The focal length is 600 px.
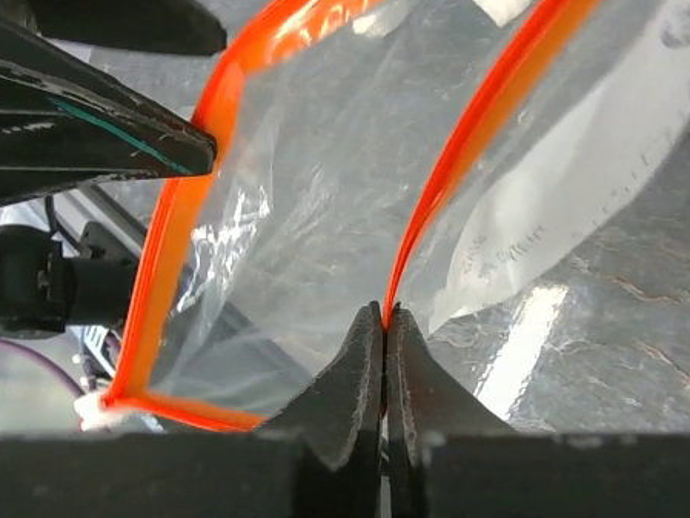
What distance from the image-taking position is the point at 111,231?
631 mm

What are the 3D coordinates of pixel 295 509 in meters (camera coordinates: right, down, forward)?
(-0.003, 0.015, 0.036)

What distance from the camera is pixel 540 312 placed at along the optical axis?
347 mm

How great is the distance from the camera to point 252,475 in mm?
35

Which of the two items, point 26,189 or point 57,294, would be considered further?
point 57,294

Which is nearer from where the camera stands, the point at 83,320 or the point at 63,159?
the point at 63,159

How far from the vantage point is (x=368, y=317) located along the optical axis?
136mm

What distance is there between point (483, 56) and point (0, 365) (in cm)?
69.0

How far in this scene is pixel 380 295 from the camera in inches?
16.67

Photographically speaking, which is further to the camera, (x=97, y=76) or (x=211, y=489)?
(x=97, y=76)

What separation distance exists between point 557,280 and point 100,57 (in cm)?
58.2

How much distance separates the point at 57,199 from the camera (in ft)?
2.333

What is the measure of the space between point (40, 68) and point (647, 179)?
0.293 meters

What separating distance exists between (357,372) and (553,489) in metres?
0.070

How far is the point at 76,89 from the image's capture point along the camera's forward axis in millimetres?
139

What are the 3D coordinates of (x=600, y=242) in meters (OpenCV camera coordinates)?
(0.144, -0.009, 0.327)

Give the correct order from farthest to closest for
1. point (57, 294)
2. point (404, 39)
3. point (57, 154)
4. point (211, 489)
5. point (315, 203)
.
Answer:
point (57, 294) → point (315, 203) → point (404, 39) → point (57, 154) → point (211, 489)

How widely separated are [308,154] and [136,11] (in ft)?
0.983

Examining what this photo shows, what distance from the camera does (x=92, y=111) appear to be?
0.144 metres

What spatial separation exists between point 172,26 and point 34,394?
643 millimetres

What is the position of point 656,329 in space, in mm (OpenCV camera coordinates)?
(165, 37, 305)

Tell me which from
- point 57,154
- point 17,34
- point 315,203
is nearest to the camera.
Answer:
point 17,34

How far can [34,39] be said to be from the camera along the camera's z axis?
0.437ft
